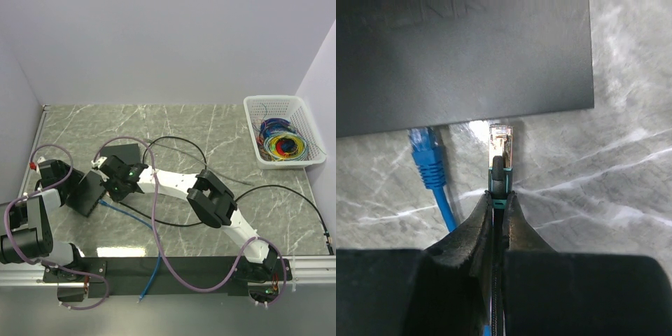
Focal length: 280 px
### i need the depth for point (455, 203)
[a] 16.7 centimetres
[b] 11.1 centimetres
a

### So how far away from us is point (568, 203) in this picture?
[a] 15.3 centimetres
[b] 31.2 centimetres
a

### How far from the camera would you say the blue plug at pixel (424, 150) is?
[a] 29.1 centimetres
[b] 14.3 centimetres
b

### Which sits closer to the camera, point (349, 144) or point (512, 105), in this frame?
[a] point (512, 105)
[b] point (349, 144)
a

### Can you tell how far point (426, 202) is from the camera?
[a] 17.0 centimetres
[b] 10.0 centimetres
a

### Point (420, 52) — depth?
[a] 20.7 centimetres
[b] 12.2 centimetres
b

